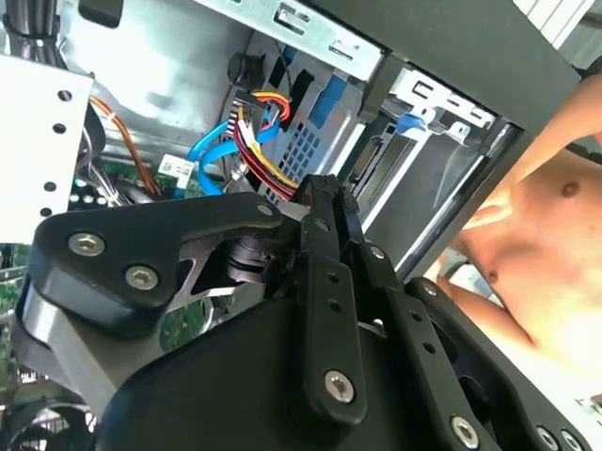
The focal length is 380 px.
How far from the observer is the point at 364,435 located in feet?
0.208

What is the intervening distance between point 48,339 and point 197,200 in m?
0.046

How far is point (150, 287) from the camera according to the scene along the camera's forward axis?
68mm

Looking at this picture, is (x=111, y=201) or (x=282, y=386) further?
(x=111, y=201)

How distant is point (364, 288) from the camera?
0.359 feet

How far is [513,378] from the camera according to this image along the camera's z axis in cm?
8.9

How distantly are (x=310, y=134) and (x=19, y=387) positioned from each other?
1.145ft

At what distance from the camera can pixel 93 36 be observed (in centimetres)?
22.8

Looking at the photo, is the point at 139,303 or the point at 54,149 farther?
the point at 54,149

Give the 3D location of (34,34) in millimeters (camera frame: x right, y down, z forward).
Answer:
(-78, -56, 108)

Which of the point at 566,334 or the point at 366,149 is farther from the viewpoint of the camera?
the point at 566,334

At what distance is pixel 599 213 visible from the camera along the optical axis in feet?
2.075

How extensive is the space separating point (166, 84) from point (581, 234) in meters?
0.709

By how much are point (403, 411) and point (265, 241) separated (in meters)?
0.057

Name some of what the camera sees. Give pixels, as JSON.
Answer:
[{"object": "flat blue disk wire", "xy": [210, 156]}]

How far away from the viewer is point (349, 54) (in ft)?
0.413

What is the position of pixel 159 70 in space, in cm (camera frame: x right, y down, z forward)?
(-9.8, -10.7, 26.0)

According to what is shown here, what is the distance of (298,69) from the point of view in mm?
224
